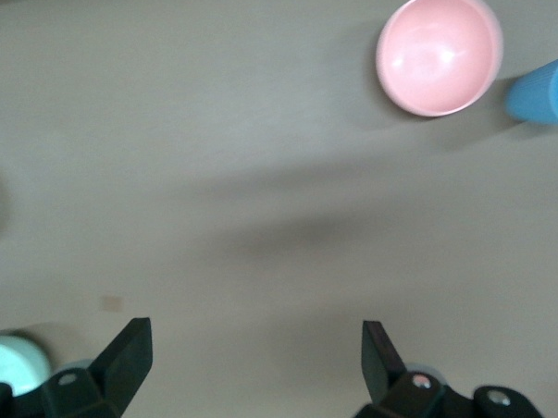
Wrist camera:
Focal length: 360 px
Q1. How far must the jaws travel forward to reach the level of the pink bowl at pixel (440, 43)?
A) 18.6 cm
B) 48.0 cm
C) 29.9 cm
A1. C

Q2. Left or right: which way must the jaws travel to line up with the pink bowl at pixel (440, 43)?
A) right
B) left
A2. A

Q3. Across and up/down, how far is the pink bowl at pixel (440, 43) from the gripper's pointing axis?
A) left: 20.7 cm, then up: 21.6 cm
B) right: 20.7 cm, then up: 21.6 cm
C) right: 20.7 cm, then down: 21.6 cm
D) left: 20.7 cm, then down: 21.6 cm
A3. B

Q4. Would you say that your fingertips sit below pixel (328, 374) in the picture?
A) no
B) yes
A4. A

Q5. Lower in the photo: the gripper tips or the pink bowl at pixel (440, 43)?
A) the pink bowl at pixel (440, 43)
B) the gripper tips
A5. B

